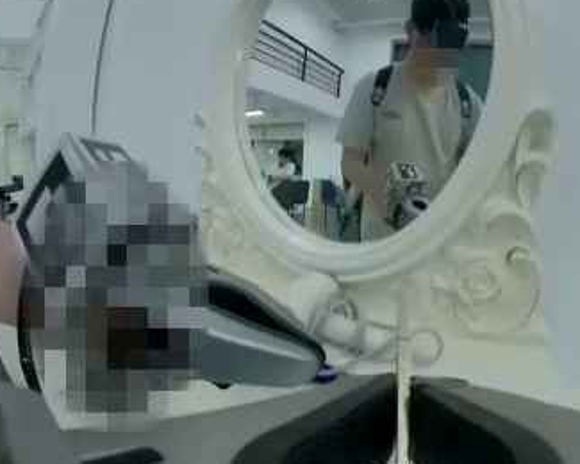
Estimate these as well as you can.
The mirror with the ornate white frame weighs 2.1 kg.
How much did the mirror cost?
Can't tell from the photo.
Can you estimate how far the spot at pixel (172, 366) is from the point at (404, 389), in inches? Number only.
5
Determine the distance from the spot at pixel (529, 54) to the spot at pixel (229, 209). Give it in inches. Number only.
22
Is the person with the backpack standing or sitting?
The person with the backpack is standing.
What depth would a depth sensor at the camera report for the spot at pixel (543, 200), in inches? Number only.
9
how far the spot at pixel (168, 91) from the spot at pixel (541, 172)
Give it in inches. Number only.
30
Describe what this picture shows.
A hand-held gripper is near an ornate white-framed oval mirror, which reflects a room and someone holding a device.
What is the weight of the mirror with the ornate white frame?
The mirror weighs 2.1 kg.
